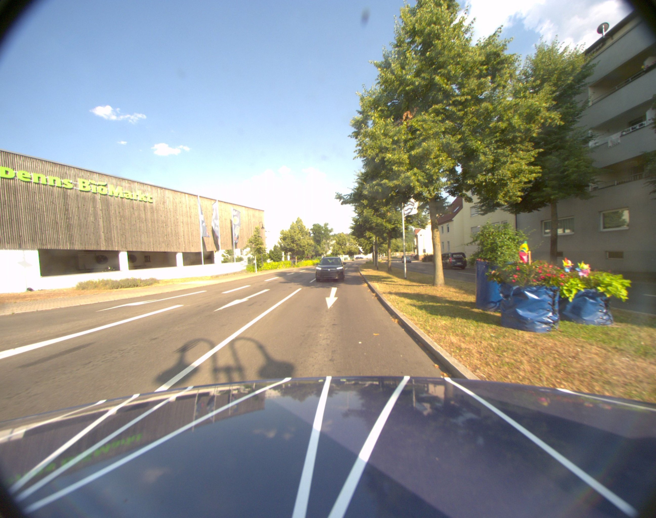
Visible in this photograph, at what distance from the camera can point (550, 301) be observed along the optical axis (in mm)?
3733

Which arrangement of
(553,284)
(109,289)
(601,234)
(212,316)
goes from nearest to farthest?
(553,284)
(212,316)
(109,289)
(601,234)

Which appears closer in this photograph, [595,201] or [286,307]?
[286,307]

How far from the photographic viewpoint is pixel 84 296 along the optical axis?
11680mm

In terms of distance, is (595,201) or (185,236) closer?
(595,201)

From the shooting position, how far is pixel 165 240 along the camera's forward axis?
838 inches

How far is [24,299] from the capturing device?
11.0m

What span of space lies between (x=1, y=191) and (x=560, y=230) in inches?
1457

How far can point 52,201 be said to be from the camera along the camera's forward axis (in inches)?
586

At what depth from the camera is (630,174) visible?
14742mm

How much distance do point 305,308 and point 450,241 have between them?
35.5 meters

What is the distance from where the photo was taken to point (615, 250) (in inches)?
556

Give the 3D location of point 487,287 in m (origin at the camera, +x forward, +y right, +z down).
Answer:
(4.57, 3.13, 0.52)

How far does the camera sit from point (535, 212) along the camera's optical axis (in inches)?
776

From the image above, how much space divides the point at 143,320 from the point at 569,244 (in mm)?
25465

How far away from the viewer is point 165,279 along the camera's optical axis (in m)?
21.3

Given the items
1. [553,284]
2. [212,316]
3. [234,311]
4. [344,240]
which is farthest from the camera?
[344,240]

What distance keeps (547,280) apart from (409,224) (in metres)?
15.8

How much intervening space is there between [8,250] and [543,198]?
31.3 meters

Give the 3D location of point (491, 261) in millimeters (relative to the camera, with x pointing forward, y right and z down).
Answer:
(5298, 3730, 10)

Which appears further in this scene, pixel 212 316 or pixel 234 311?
pixel 234 311

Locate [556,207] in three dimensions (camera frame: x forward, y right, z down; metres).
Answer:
(15.43, 15.21, -3.65)

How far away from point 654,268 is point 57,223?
116 feet
